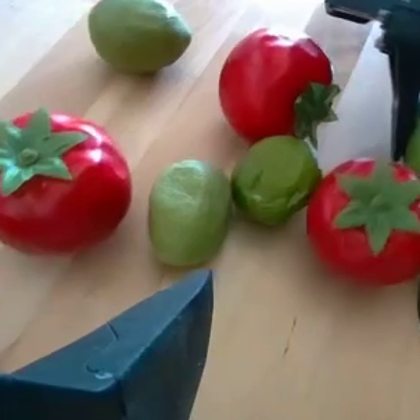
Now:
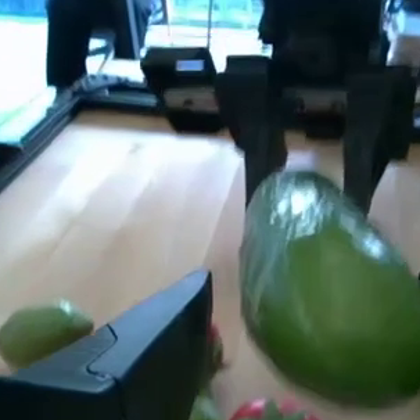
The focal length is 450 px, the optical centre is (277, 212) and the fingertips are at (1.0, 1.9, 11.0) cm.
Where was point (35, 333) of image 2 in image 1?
[133, 21]
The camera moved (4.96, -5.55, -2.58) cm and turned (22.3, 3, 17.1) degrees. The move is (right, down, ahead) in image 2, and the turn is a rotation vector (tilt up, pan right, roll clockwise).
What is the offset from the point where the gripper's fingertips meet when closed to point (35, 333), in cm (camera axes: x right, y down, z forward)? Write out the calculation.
In image 1: (133, 21)
Lens distortion: small
Without the rotation = (133, 21) rotated by (-22.3, -3, -17.1) degrees = (94, 253)
Shift in y = 253 - 333 = -80 px
Pixels from centre = 253 - 212 = 41 px
Depth = (focal length · move down - pixels from centre · move ahead) / shift = (450 · (-5.55) - 41 · (-2.58)) / (-80) = (-2497.5 - (-105.78)) / (-80) = -2391.72 / (-80) = 29.9 cm
Right of the camera = (x - centre x) · depth / focal length = (35 - 277) · 29.9 / 450 = -16.1 cm
Down from the camera = (y - centre y) · depth / focal length = (333 - 212) · 29.9 / 450 = 8.0 cm
From the fingertips = (right, down, depth) - fingertips = (-16.1, 8.0, 29.9) - (1.0, 1.9, 11.0) = (-17.1, 6.1, 18.9) cm
Between the fingers? no
